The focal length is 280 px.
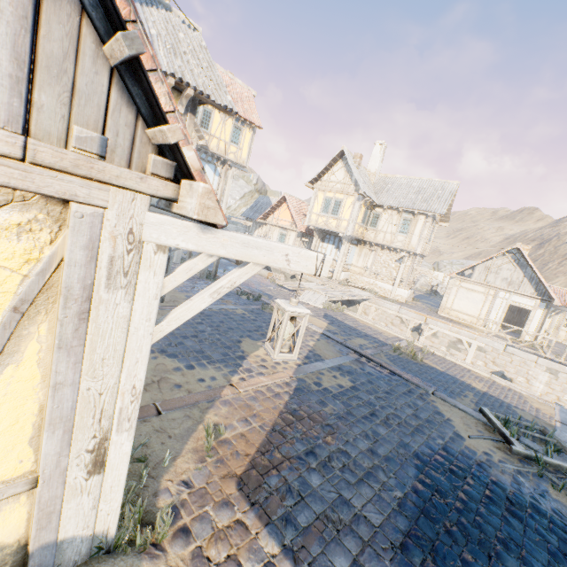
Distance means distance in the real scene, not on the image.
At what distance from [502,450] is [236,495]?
5.44 m

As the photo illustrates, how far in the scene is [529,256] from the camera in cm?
6631

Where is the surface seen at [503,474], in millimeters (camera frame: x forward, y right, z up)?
(4852, 3768, -3267)

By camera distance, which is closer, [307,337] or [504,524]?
[504,524]

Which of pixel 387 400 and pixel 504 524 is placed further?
pixel 387 400

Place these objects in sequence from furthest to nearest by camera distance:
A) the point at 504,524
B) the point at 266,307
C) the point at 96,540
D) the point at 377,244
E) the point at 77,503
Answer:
the point at 377,244, the point at 266,307, the point at 504,524, the point at 96,540, the point at 77,503

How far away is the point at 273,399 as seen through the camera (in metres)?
5.25

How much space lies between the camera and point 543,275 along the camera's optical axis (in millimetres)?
56594

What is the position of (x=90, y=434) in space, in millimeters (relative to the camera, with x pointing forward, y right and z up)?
(2045, -1390, -1090)

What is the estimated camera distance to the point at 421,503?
3.80 m

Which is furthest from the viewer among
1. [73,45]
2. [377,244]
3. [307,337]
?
[377,244]

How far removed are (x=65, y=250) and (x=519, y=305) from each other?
2400cm

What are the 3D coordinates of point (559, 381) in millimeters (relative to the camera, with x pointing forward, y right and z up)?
(15047, 14647, -5196)

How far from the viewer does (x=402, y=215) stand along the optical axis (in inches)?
877

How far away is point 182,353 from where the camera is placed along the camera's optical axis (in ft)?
19.6

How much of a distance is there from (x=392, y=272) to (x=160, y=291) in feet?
77.0

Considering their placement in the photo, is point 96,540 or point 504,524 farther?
point 504,524

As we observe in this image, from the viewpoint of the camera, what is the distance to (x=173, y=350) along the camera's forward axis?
6.03 m

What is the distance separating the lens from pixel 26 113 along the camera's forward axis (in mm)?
1341

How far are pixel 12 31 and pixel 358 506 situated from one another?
16.2ft

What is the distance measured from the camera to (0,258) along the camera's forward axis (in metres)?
1.44

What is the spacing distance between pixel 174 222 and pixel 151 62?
86 cm

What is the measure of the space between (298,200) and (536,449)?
24689mm
